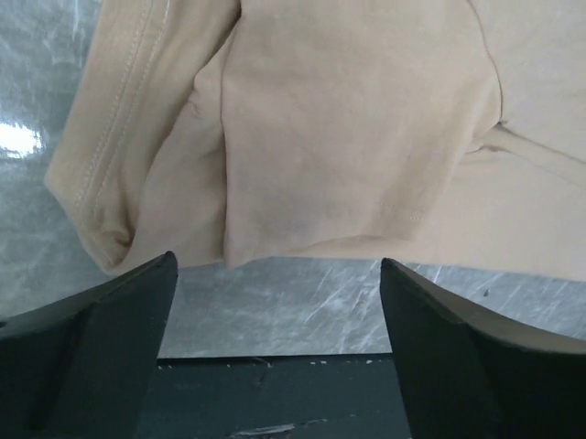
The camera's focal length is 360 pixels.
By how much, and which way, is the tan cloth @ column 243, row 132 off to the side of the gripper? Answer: 2.1 cm to the left
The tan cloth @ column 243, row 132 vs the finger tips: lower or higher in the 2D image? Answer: higher
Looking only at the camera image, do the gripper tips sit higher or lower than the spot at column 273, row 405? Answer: higher
